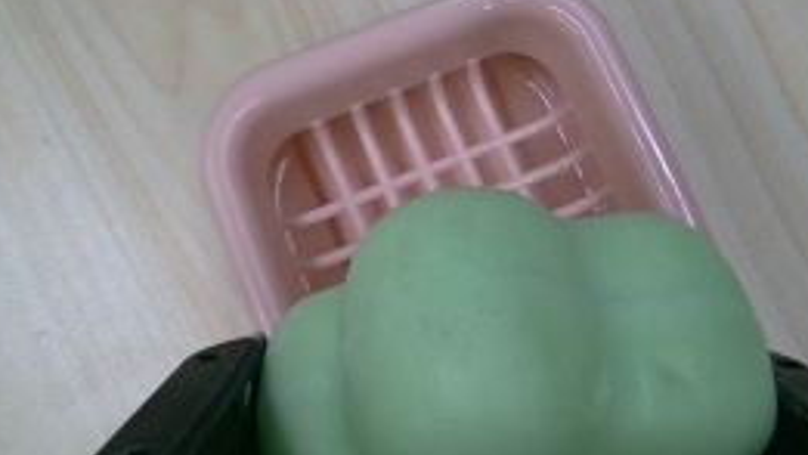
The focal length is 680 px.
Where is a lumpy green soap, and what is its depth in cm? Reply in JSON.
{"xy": [518, 397], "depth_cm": 6.5}
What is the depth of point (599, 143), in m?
0.14
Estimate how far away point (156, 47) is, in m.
0.16
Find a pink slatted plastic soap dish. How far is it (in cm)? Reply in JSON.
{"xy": [478, 91], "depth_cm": 15.1}
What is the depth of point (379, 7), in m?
0.16
